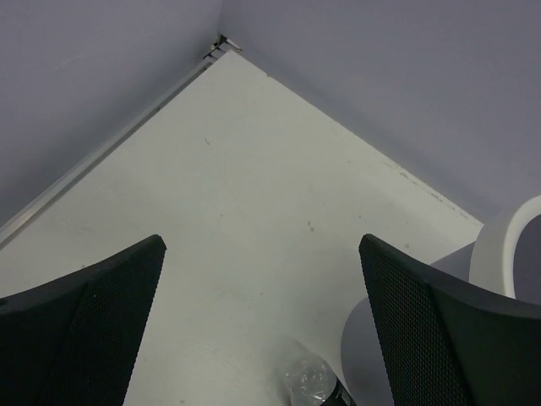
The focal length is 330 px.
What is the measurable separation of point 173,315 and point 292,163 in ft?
1.000

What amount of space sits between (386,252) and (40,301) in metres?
0.105

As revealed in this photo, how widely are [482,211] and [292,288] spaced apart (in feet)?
1.523

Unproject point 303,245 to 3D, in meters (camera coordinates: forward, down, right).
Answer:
(0.500, 0.061, 0.041)

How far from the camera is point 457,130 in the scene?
0.582m

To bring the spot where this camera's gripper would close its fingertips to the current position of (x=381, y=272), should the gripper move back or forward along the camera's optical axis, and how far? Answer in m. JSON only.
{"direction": "back", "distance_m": 0.026}

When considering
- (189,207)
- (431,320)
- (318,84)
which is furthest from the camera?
(318,84)

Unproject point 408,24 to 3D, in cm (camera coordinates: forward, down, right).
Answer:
(49.7, -27.7, 20.2)

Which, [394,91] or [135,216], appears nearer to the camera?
[135,216]

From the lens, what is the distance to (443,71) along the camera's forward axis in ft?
1.718

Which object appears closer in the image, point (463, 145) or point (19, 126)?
point (19, 126)

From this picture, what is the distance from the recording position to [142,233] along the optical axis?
16.86 inches

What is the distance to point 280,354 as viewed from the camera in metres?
0.419

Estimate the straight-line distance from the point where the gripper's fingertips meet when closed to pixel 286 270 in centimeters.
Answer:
33.3

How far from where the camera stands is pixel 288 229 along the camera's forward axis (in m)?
0.505

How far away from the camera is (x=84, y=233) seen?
404mm

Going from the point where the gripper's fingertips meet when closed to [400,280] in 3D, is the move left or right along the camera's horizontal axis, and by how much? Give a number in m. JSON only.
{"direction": "right", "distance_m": 0.047}

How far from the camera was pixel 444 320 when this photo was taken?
0.076 metres

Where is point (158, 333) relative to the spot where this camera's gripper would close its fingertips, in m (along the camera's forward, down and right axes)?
(0.235, 0.125, -0.130)

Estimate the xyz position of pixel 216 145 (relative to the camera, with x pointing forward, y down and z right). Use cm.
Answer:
(52.8, -9.7, -9.5)

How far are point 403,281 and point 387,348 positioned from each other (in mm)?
33

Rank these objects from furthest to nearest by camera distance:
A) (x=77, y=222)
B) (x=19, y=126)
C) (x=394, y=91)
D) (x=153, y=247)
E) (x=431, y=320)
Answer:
(x=394, y=91) → (x=77, y=222) → (x=19, y=126) → (x=153, y=247) → (x=431, y=320)

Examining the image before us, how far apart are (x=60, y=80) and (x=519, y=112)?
0.646m

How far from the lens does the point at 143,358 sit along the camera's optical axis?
0.369 meters

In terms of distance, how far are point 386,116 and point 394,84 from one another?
0.219 feet

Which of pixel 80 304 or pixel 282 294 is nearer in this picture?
pixel 80 304

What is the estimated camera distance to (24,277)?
1.193 ft
